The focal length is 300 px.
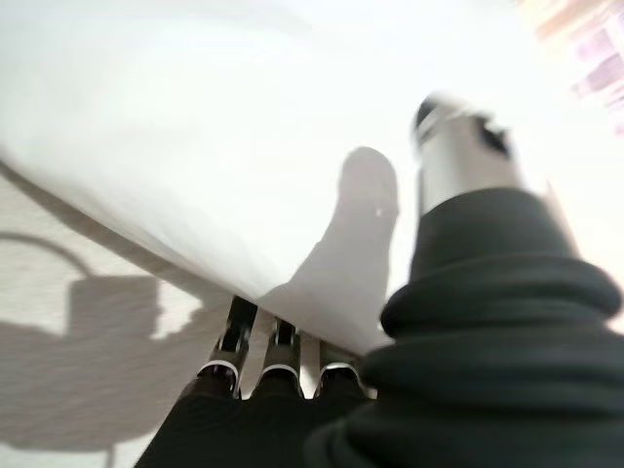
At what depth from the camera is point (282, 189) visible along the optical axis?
0.431ft

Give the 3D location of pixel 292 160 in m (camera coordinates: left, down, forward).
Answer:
(0.008, -0.035, 0.135)

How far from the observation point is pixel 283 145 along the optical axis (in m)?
0.135

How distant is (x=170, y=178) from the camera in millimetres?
118

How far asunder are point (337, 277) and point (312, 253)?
1.5 cm

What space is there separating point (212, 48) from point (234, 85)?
0.68 inches

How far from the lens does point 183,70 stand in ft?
0.414

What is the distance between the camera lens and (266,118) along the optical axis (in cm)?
13.5

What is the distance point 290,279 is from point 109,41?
12.1 centimetres

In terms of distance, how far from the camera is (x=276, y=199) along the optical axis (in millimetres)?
130

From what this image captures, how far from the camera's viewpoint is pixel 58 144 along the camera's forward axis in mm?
113

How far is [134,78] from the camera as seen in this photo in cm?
12.2

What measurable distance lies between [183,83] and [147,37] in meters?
0.022

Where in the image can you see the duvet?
(223, 127)

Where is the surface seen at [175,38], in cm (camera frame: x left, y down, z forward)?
(5.6, -8.3, 12.5)
